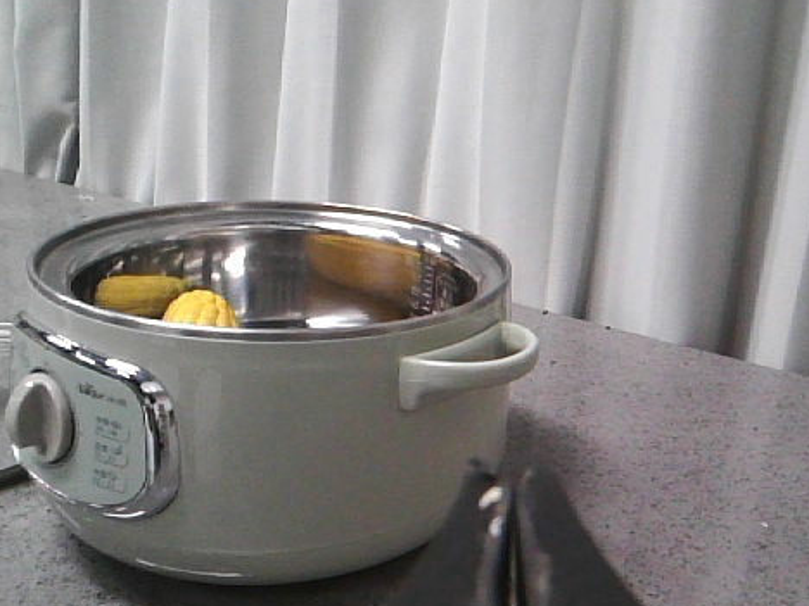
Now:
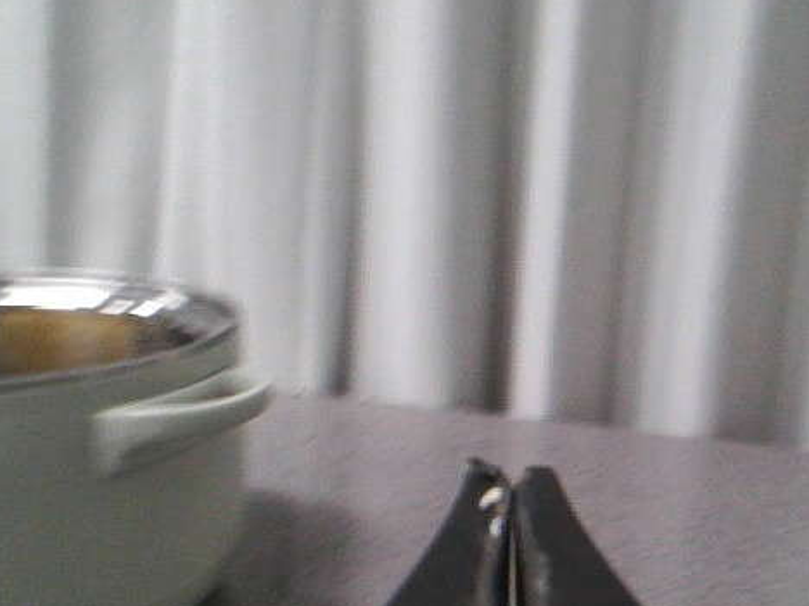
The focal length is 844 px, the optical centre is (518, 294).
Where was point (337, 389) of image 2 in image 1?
[582, 312]
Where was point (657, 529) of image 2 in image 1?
out of view
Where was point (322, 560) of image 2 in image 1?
[564, 485]
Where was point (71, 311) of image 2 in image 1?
[374, 239]
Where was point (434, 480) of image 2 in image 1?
[669, 421]
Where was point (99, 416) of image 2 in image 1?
[401, 361]
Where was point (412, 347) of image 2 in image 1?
[657, 283]
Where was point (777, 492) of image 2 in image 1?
out of view
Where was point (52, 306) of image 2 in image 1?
[360, 233]
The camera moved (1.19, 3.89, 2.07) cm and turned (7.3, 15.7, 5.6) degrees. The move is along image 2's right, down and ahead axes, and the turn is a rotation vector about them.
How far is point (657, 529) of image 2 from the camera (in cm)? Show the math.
Same point in image 1: out of view, so can't triangulate
Depth ≈ 52.8 cm
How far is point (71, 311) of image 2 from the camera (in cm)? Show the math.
Same point in image 1: (374, 239)
Lens distortion: small
Corrected for the turn = (374, 239) rotated by (-7.3, -15.7, -5.6) degrees = (118, 375)
Parallax in y = 375 - 311 = 64 px
Pixels from centre = 375 - 294 = 81 px
Depth = (focal length * move down - pixels from centre * move ahead) / parallax = (844 * 3.89 - 81 * 2.07) / 64 = (3283.16 - 167.67) / 64 = 3115.49 / 64 = 48.7 cm
